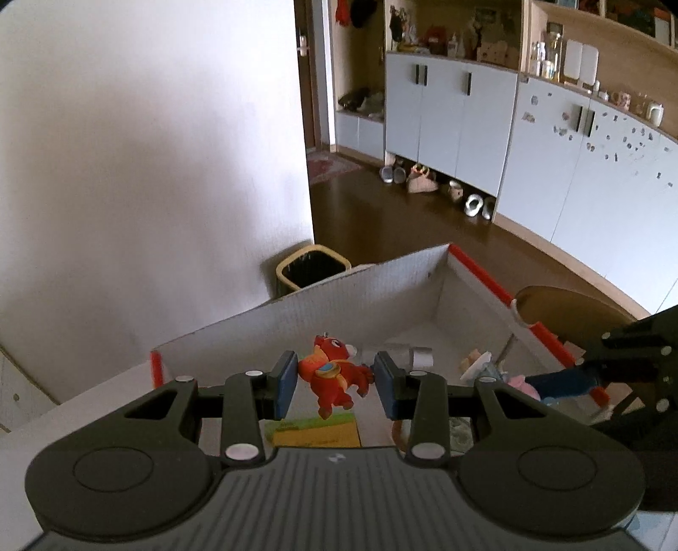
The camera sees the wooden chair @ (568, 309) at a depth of 33.8cm.
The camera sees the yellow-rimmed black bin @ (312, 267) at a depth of 121.5cm.
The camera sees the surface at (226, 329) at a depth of 22.7cm.
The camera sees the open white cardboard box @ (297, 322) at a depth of 25.7cm.
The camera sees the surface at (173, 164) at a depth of 76.9cm.
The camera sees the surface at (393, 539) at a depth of 3.7cm.
